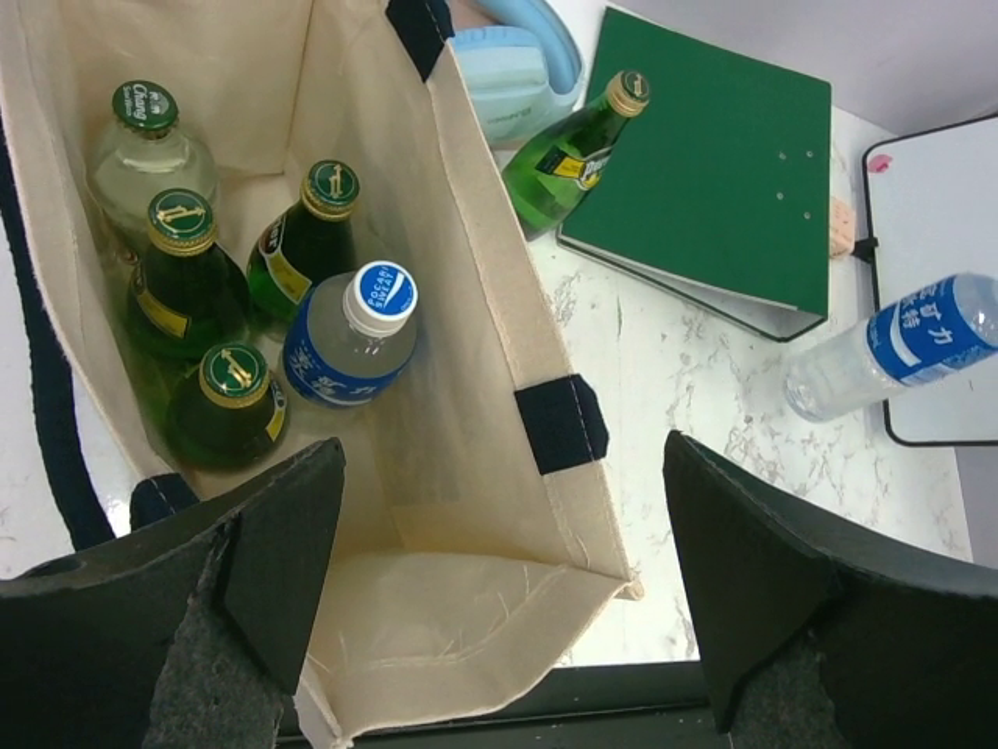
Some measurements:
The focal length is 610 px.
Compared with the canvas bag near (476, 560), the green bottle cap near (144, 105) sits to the left in the photo.
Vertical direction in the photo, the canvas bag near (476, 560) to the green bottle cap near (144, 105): up.
